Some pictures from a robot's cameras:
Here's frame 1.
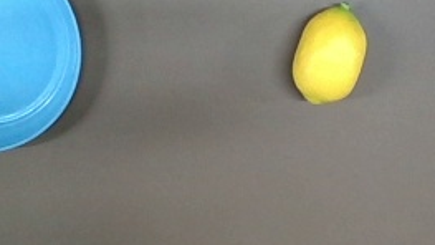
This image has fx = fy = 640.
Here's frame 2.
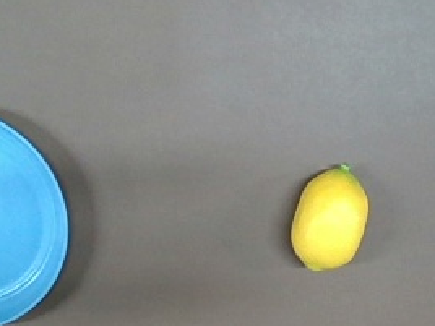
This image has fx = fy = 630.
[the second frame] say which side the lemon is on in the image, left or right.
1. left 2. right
2
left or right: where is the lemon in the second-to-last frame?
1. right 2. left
1
